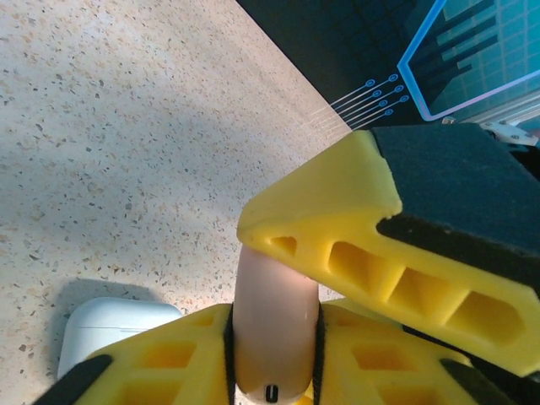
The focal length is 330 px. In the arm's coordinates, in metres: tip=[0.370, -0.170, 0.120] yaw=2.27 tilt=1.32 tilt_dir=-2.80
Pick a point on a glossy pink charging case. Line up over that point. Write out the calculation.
Glossy pink charging case: at (276, 325)
Spot straight below the gripper: (73, 365)
Error right in the image ~ -0.016 m, after correcting for the viewing angle (in raw pixels, the point is right of the landing spot)
Error up in the image ~ -0.006 m, after correcting for the viewing angle (in raw pixels, the point is above the landing spot)
Image right, in the arm's axes = (cos(yaw), sin(yaw)) = (cos(2.27), sin(2.27)) = (-0.644, 0.765)
Image up, in the arm's axes = (-sin(yaw), cos(yaw)) = (-0.765, -0.644)
Move = error right * image right + error up * image up = -0.016 * (-0.644, 0.765) + (-0.006) * (-0.765, -0.644) = (0.015, -0.008) m
New position = tip + move = (0.370, -0.170) + (0.015, -0.008) = (0.385, -0.178) m
Length of the move = sqrt(0.015**2 + (-0.008)**2) = 0.017 m
Already lined up (within 0.02 m)? 0.017 < 0.02, so yes
